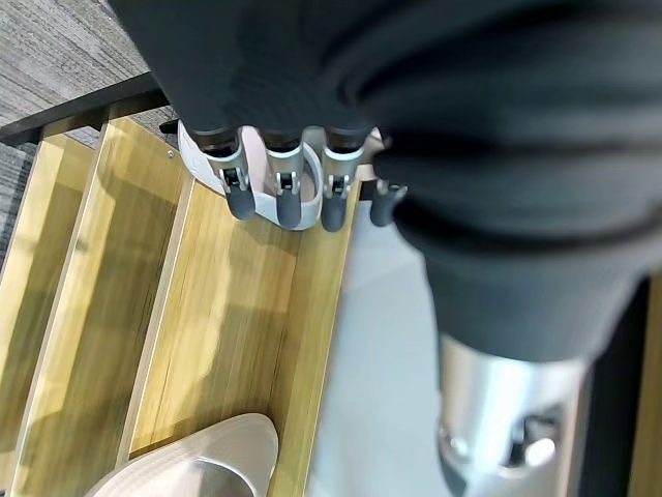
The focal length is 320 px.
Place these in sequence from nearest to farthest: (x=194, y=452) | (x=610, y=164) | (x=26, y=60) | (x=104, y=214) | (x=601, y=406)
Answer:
(x=610, y=164)
(x=601, y=406)
(x=194, y=452)
(x=104, y=214)
(x=26, y=60)

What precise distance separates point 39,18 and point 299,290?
63.9 centimetres

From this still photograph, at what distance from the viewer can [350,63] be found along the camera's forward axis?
0.057m

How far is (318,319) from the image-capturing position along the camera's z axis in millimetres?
471

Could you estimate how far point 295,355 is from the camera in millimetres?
472

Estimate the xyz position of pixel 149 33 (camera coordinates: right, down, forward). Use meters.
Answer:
(-0.037, -0.046, 0.062)

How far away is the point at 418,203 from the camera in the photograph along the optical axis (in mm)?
67

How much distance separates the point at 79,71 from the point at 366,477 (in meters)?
0.841

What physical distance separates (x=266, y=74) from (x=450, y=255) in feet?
0.177

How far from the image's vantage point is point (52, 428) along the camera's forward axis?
0.373 metres

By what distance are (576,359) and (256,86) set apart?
0.090 metres

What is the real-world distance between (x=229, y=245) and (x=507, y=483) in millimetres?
343

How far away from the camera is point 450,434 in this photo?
0.087m

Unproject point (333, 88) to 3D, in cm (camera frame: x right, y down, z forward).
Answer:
(-0.1, -3.8, 6.7)

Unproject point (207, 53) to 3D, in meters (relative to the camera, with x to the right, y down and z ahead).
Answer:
(-0.027, -0.044, 0.065)

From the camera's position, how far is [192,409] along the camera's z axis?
0.347 meters

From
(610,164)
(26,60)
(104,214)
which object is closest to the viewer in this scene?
(610,164)

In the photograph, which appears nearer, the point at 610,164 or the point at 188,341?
the point at 610,164

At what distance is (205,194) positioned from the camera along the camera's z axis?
0.331 metres

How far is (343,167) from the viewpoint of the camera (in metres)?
0.132

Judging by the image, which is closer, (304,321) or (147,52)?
(147,52)

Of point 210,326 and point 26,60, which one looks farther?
point 26,60

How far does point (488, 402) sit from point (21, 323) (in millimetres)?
652
